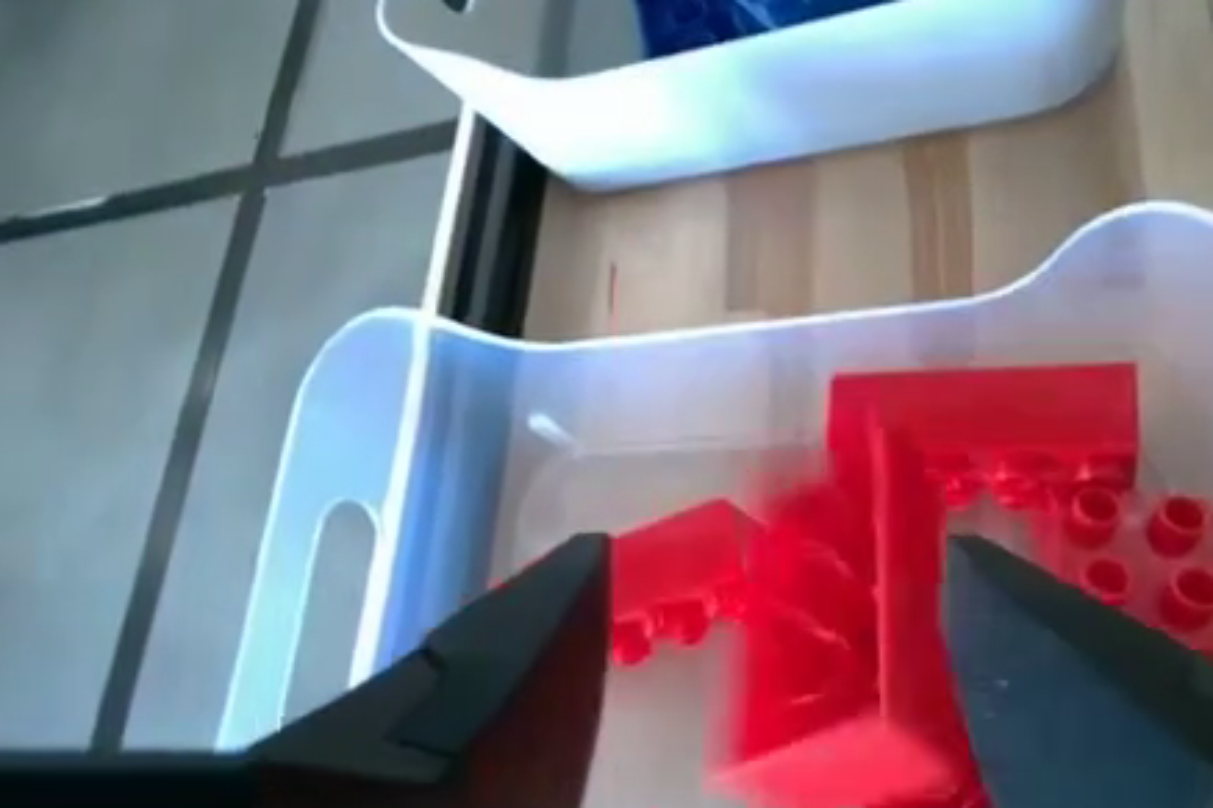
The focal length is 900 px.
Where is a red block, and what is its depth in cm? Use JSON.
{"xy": [675, 556], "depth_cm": 20.8}
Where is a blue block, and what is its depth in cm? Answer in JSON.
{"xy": [686, 12], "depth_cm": 27.6}
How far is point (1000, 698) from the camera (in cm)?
9.0
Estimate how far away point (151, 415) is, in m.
1.654
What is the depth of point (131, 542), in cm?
156.7
